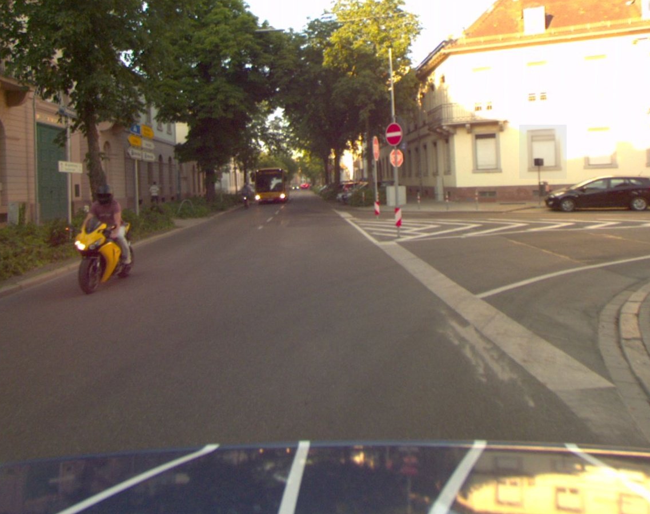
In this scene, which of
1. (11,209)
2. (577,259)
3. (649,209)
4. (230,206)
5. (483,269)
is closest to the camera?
(483,269)

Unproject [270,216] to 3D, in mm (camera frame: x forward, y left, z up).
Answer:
(26097, 2784, 2049)

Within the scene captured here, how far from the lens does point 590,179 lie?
26.3 m

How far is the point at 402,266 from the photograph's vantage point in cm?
1003

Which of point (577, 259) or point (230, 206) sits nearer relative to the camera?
point (577, 259)

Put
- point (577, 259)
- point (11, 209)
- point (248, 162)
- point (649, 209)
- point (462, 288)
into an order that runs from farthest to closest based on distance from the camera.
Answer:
point (248, 162), point (649, 209), point (11, 209), point (577, 259), point (462, 288)

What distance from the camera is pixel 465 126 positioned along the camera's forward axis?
1095 inches

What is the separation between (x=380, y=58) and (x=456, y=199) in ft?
29.0

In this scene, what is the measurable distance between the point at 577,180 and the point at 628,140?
9.68 ft

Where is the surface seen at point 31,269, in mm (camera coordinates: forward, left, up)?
(10478, 5976, -238)

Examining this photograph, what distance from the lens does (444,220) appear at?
20.4 meters

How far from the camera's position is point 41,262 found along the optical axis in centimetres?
1092

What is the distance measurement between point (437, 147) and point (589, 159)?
937 centimetres

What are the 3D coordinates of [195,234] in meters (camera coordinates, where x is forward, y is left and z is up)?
(18.35, 4.61, 0.81)

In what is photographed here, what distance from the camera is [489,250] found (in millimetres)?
11942

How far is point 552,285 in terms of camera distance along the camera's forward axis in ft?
26.9

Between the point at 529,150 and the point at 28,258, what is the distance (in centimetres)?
2407

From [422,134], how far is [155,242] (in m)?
24.3

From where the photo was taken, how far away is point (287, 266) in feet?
34.6

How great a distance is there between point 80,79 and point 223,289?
856 cm

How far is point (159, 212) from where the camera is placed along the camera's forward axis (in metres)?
21.1

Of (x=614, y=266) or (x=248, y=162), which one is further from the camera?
(x=248, y=162)

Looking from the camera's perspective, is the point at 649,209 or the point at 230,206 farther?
the point at 230,206
